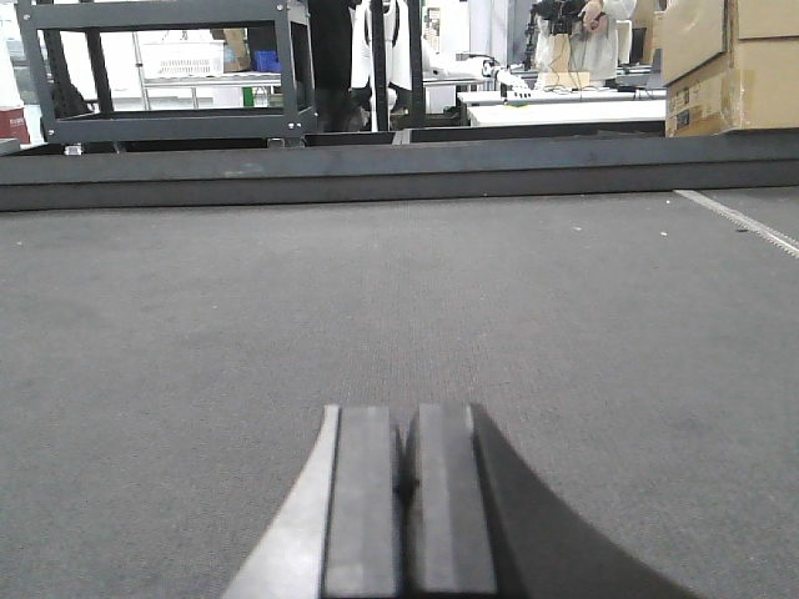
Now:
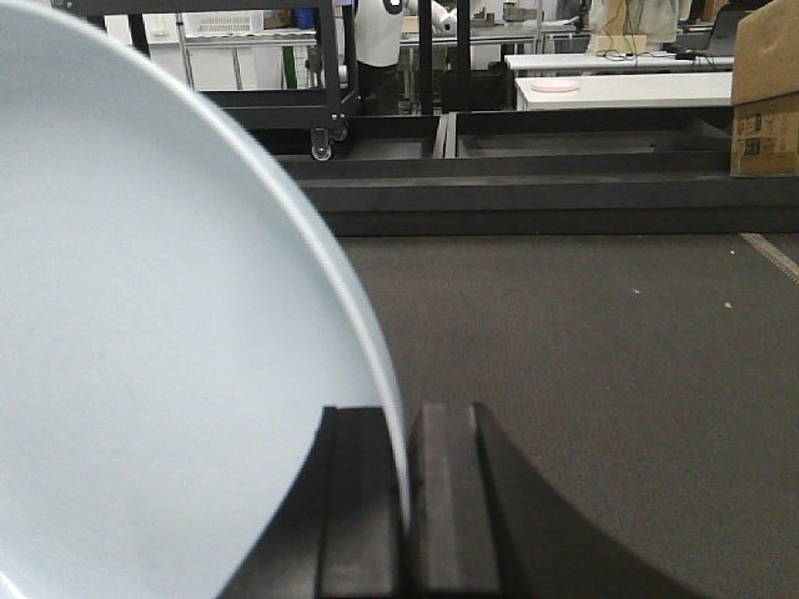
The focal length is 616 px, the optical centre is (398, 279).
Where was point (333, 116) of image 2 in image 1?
[290, 125]
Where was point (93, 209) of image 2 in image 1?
out of view
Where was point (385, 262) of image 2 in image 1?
[338, 218]
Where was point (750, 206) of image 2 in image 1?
[683, 163]
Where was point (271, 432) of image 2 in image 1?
out of view
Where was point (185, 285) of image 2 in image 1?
out of view
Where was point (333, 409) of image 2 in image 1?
on the gripper
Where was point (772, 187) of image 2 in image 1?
[700, 144]
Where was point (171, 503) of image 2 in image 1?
out of view
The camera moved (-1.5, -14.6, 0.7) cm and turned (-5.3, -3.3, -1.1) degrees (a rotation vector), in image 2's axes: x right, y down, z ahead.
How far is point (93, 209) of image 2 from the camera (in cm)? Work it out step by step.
Same point in image 1: out of view, so can't triangulate
Depth: about 15.0 cm
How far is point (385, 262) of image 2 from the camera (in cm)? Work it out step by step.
Same point in image 1: (338, 218)
Lens distortion: small
Corrected for the turn = (338, 218) rotated by (5.3, 3.3, 1.1) degrees = (375, 159)
Parallax in y = 159 - 262 = -103 px
Pixels from centre = 159 - 279 = -120 px
Depth = (focal length * move down - pixels from centre * move ahead) / parallax = (616 * (-14.6) - (-120) * 0.7) / (-103) = (-8993.6 - (-84)) / (-103) = -8909.6 / (-103) = 86.5 cm
